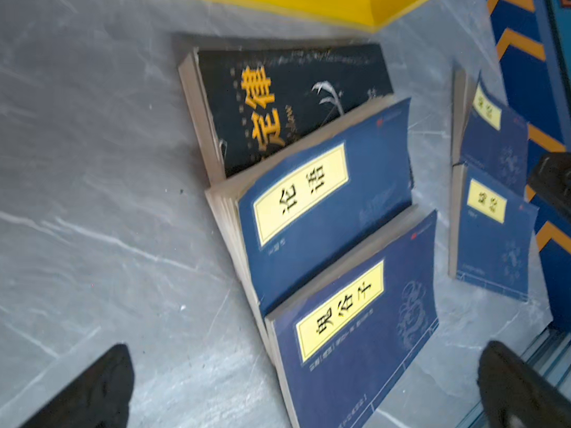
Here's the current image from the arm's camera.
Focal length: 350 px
How far would the fingers have to move in a straight line to touch the yellow label near 319,177? Measure in mm. Digits only. 172
How far is the navy book near 494,215 from where the picture was taken? Measure in mm. Digits only. 467
Which way to the navy book near 494,215 from the tool tip, left or right? right
